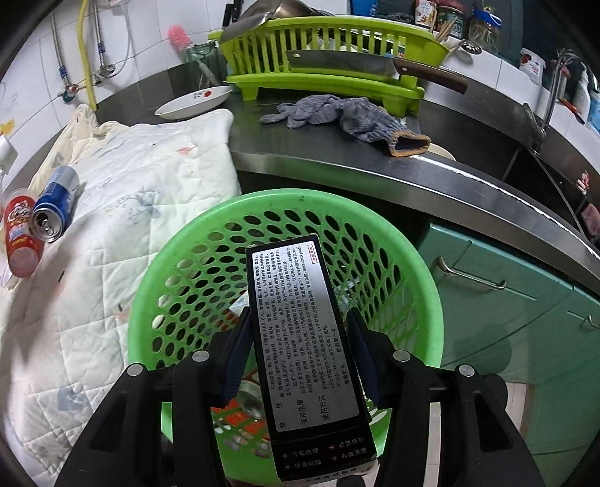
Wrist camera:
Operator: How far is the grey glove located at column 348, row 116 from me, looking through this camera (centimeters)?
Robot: Roughly 24.6 centimeters.
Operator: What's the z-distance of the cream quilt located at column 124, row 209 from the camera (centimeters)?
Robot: Roughly 20.1 centimeters.
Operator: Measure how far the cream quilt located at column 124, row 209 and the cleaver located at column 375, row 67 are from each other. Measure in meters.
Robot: Roughly 0.409 meters.
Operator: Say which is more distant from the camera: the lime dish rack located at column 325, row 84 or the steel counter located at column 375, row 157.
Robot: The lime dish rack.
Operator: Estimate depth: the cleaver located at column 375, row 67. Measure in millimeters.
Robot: Roughly 264 millimeters.
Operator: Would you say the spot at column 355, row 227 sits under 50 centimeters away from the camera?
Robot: Yes.
